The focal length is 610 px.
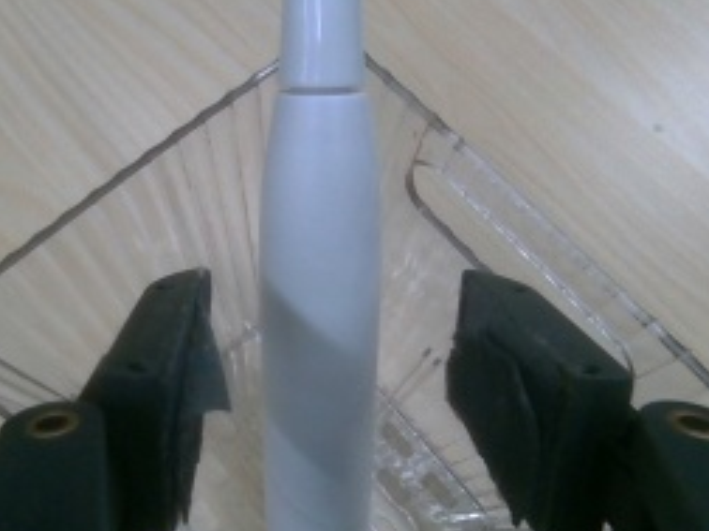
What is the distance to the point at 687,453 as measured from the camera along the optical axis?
0.067 m

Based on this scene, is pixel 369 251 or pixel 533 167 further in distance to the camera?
pixel 533 167

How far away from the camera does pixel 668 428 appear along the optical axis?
7.1cm

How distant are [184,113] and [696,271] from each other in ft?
0.684

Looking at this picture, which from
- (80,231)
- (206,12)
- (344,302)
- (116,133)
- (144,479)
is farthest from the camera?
(206,12)

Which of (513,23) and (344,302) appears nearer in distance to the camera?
(344,302)

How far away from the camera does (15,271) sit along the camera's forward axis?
20.7cm

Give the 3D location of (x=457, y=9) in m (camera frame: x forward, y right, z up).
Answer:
(0.289, 0.046, 0.117)

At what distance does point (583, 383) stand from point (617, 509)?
0.016 m

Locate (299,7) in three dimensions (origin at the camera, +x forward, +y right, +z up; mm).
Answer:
(82, -8, 35)

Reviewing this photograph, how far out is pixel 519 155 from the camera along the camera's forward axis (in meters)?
0.259

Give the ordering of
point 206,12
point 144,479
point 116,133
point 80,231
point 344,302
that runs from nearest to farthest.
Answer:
point 144,479
point 344,302
point 80,231
point 116,133
point 206,12

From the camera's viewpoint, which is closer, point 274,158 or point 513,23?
point 274,158

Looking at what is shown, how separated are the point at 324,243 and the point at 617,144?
21.9cm

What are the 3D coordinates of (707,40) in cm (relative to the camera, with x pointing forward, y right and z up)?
(29.9, 15.8, 10.2)

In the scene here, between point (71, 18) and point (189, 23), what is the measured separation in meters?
0.053

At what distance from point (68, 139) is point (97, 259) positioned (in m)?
0.057

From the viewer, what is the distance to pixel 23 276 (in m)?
0.207

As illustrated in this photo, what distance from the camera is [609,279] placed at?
0.239m

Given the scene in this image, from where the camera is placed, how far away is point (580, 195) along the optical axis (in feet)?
0.836

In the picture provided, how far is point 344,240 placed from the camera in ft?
0.283

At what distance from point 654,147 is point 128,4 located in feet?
0.772

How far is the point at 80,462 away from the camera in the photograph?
5.8cm
